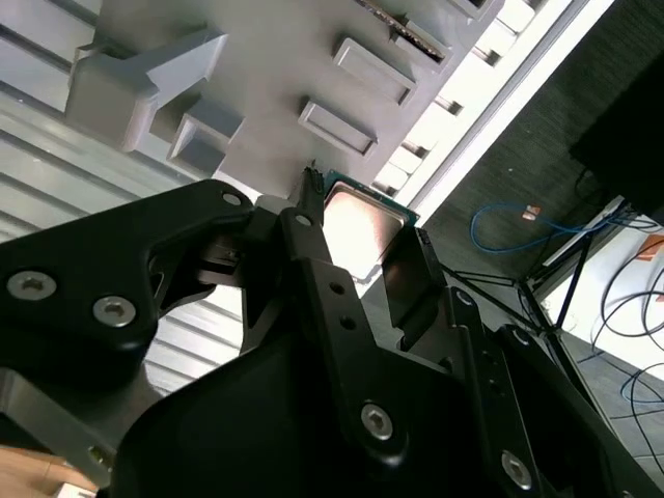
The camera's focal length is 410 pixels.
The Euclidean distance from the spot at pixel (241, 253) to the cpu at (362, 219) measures 5cm.
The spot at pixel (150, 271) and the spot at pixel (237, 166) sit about 25cm from each other.
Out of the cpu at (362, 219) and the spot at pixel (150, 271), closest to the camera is the spot at pixel (150, 271).
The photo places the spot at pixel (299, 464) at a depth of 6cm.
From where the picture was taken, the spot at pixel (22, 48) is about 29cm away.
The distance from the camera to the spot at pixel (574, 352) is 159cm.
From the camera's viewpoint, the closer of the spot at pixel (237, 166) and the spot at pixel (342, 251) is the spot at pixel (342, 251).
